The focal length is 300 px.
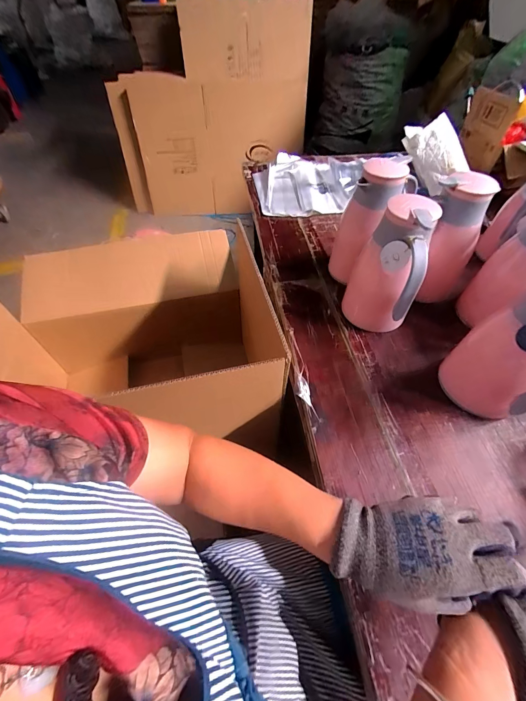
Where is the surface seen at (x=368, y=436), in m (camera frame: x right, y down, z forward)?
(0.182, 0.148, 0.521)

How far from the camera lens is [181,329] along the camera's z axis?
3.315ft

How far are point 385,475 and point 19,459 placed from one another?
0.472m

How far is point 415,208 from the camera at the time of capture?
486mm

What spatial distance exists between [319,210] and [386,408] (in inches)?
27.95

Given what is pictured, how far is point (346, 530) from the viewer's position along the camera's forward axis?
26.7cm

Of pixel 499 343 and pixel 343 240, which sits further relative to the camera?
pixel 343 240

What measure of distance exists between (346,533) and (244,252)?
1006 millimetres

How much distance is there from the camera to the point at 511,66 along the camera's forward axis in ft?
3.810

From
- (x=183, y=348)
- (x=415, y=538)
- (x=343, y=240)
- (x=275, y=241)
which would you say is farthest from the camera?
(x=183, y=348)

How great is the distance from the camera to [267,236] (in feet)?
2.941

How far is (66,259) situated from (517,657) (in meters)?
1.340

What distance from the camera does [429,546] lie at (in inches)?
9.44

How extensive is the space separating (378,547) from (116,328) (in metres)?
0.937

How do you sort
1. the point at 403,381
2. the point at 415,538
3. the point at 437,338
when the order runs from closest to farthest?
1. the point at 415,538
2. the point at 403,381
3. the point at 437,338

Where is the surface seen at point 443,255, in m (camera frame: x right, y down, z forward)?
(0.360, -0.189, 0.602)

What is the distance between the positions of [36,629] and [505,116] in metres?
1.353

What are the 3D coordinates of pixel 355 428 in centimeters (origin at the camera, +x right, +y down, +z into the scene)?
(16.1, 13.7, 52.8)

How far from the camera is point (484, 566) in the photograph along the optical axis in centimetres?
22.6

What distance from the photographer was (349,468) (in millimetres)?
490

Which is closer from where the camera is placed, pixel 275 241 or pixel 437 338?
pixel 437 338

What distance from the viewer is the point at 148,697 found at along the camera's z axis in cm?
16.7

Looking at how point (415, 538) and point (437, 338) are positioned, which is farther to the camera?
point (437, 338)
